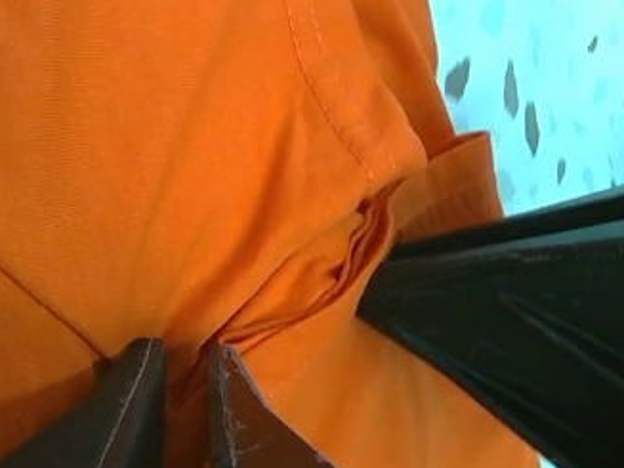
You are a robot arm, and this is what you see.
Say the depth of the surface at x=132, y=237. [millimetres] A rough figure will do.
133 mm

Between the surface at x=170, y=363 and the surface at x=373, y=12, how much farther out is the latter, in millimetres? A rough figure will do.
50 mm

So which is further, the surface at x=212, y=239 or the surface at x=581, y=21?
the surface at x=581, y=21

